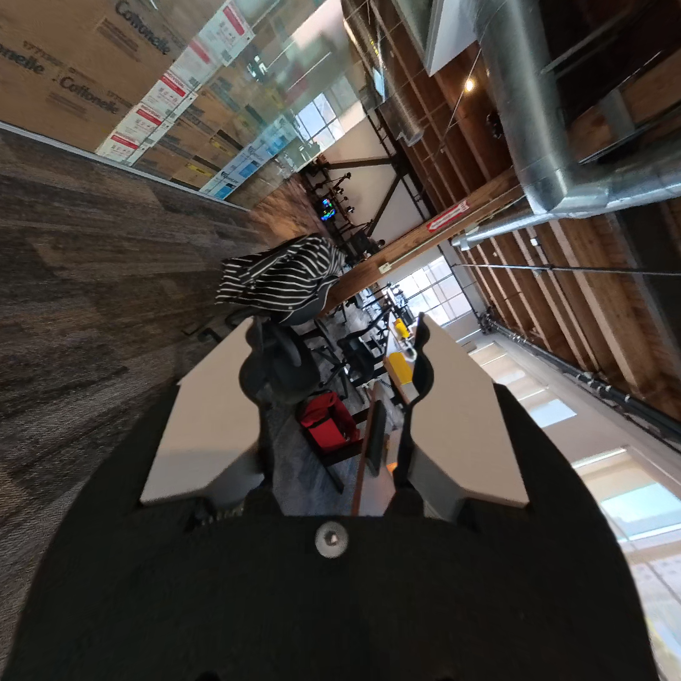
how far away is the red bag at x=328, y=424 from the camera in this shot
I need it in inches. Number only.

83.5

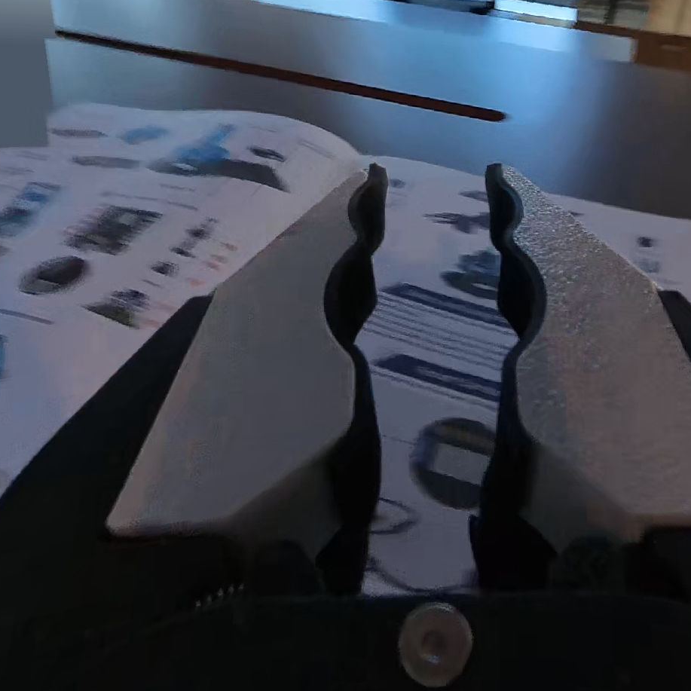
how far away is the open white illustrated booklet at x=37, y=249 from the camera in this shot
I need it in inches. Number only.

11.8

